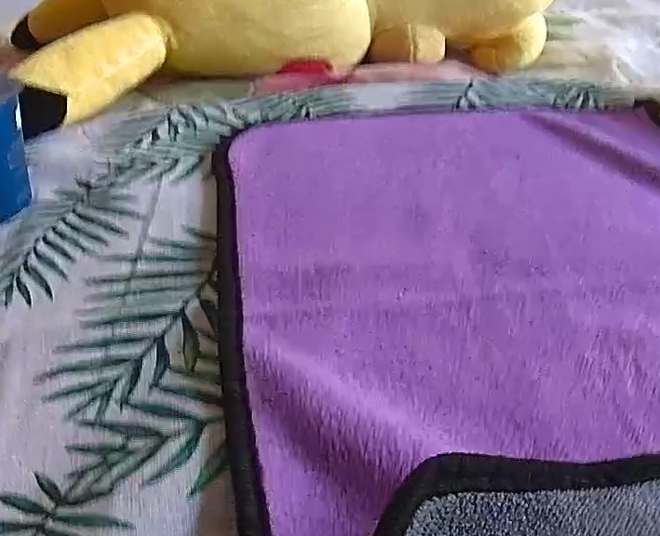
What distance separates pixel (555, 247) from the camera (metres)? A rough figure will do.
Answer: Roughly 0.29 m.
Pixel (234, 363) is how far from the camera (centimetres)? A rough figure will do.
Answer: Close to 23 cm.
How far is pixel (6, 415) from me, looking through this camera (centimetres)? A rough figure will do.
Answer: It's about 22 cm away.
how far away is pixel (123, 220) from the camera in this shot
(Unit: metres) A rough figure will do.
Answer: It's about 0.33 m away.
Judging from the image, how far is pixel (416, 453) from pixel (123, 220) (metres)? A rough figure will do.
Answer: It's about 0.20 m.
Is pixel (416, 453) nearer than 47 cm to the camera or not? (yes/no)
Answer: yes
